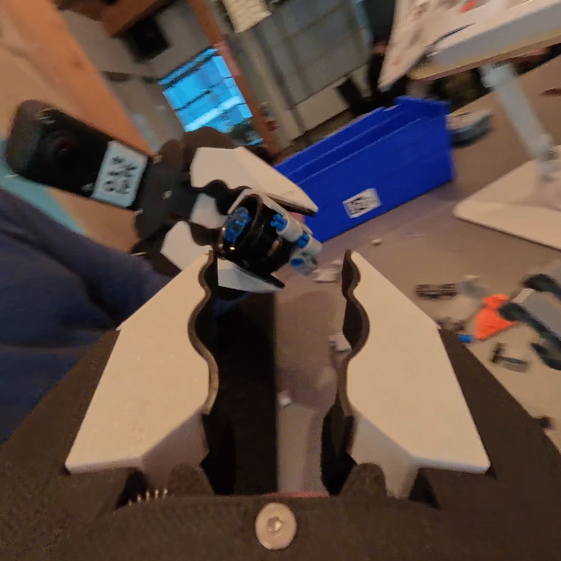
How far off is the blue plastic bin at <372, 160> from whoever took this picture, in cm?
The blue plastic bin at <372, 160> sits about 46.6 centimetres away.
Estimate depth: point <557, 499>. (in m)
0.056 metres.
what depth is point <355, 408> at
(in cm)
About 7.0 centimetres.
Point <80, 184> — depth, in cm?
Maybe 22.1 centimetres.
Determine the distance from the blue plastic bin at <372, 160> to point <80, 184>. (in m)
I'd say 0.363 metres.
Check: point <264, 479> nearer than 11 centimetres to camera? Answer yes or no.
no
